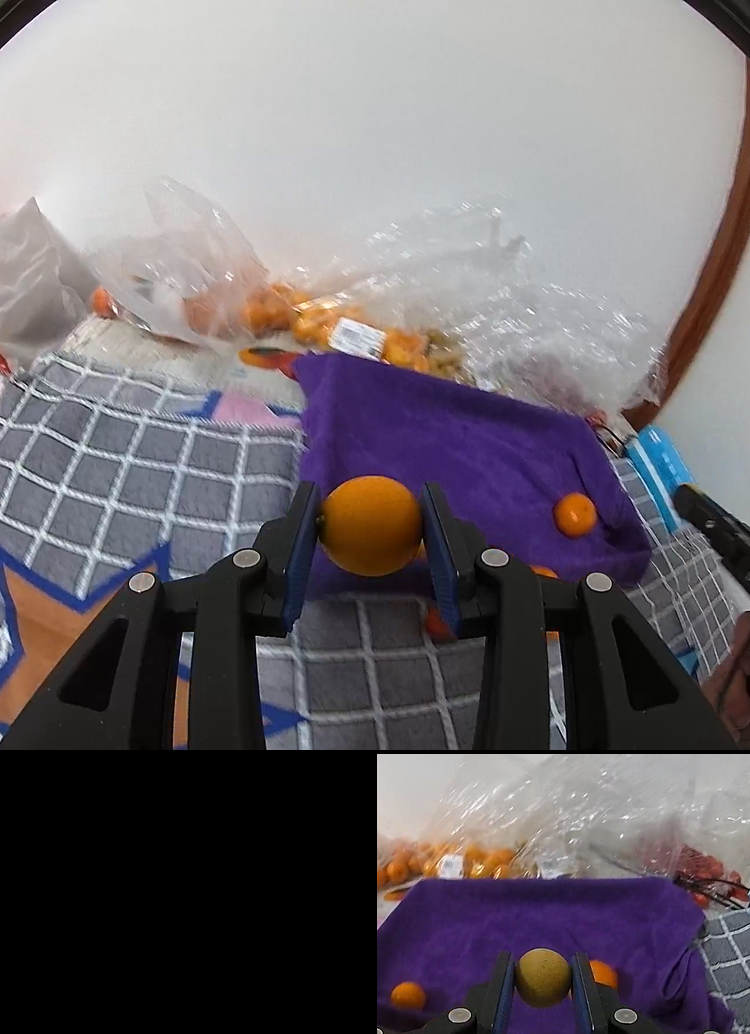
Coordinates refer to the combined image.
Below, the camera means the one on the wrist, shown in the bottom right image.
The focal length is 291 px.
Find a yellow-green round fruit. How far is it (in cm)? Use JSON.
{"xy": [542, 977], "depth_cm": 10.6}
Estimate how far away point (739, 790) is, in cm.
34.9
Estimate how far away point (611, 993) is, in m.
0.091
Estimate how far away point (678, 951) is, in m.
0.234
